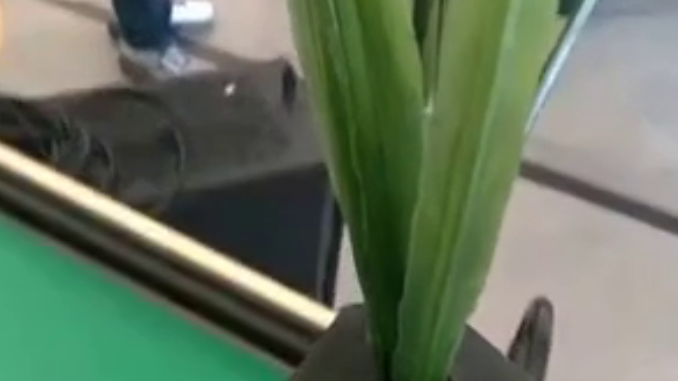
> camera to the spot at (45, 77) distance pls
approximately 202.4 cm
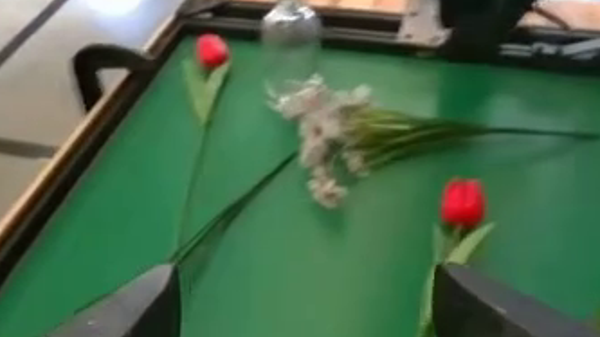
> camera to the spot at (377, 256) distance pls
approximately 49.9 cm
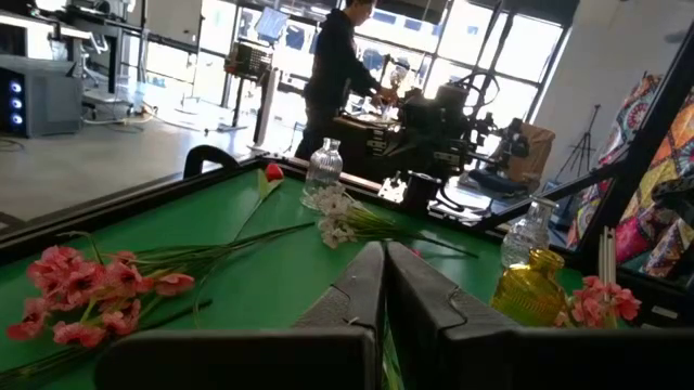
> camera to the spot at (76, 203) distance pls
approximately 206.1 cm
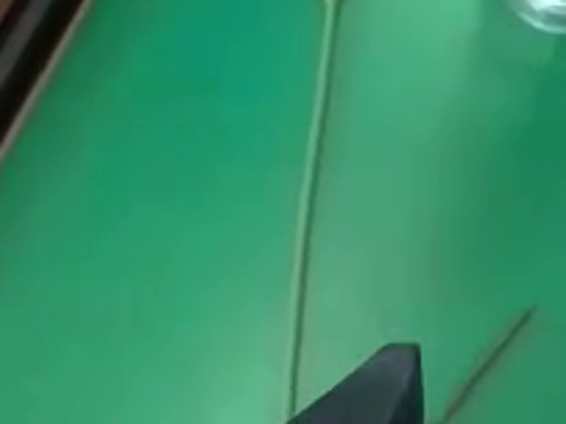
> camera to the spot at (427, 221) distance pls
approximately 34.4 cm
